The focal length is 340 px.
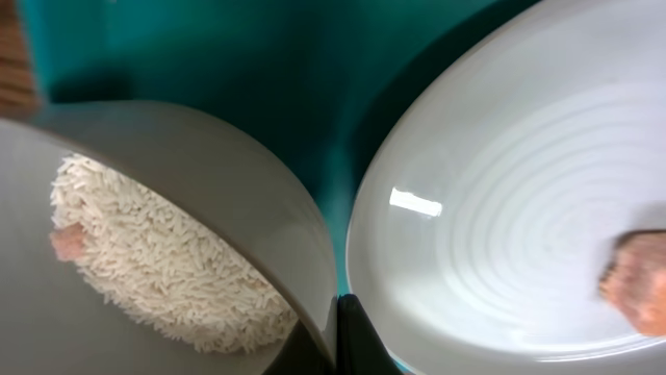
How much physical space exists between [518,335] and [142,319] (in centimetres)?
16.9

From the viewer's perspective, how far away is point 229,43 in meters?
0.106

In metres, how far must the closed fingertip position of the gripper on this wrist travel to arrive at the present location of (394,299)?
0.067

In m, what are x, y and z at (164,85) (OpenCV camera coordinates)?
(-0.058, -0.035, 0.115)

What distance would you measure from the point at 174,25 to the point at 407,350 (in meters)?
0.161

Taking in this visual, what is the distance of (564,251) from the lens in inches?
5.35

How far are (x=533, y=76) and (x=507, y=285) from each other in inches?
3.59

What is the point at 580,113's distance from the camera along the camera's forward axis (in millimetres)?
107

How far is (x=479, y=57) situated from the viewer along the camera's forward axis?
3.87 inches

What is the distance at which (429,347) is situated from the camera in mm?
163

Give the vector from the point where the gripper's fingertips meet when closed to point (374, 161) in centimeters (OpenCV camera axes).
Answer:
(1.5, -4.3, 2.4)

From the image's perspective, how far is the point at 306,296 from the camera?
70mm

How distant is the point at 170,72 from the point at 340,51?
0.189 ft

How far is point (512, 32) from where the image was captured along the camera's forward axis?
93mm

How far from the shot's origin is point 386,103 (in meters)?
0.111

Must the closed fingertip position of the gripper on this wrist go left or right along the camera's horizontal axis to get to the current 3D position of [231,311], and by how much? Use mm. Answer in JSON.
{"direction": "left", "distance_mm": 36}

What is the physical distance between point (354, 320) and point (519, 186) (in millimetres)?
86

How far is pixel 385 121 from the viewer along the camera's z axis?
4.51 inches

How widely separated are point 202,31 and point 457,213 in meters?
0.110

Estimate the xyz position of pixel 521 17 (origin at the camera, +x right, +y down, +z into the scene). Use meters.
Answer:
(0.052, -0.048, 0.093)

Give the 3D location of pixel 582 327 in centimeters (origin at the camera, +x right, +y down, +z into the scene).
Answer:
(11.7, 6.5, 15.8)

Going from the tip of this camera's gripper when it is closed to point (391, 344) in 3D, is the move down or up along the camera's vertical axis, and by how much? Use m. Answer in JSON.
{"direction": "down", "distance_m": 0.037}
